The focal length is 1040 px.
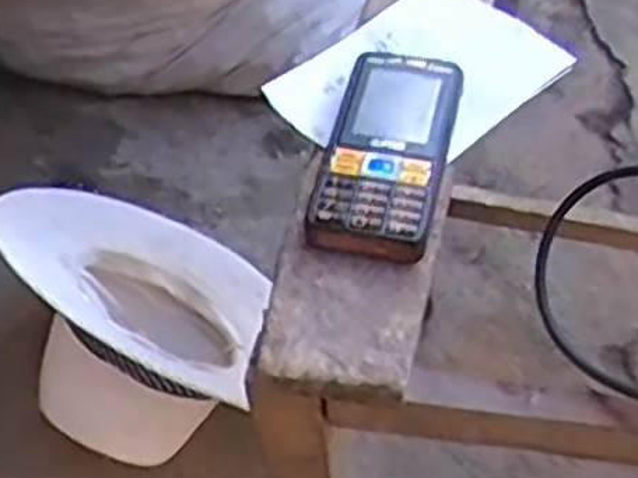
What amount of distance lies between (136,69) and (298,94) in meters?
0.622

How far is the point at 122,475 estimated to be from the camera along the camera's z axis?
0.871 meters

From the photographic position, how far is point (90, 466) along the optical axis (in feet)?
2.896

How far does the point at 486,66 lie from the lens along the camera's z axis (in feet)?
1.890

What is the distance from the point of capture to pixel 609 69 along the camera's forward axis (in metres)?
1.111

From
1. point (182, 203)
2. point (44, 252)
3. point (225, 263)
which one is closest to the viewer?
point (44, 252)

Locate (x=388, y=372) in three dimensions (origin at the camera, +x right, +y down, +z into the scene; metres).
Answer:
(0.030, 0.058, 0.453)

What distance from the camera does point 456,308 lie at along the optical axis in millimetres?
973

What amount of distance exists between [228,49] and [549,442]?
737mm

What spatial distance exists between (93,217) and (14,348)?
166 millimetres

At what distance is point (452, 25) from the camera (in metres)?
0.588

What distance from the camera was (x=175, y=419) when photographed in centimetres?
84.7

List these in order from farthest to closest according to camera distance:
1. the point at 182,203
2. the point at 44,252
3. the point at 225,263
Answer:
the point at 182,203, the point at 225,263, the point at 44,252

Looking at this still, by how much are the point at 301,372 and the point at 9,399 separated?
647 millimetres

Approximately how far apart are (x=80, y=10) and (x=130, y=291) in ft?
1.047

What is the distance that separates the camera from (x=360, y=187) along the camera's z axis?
1.602ft

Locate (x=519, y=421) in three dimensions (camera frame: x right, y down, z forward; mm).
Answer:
(88, 80, 460)

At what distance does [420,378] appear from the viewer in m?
0.463

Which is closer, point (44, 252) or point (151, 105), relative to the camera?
point (44, 252)

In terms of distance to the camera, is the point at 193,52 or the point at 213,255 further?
the point at 193,52

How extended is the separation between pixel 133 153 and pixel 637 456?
78.3cm

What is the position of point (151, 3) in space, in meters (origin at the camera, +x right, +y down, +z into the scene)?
(-0.170, -0.240, 1.064)
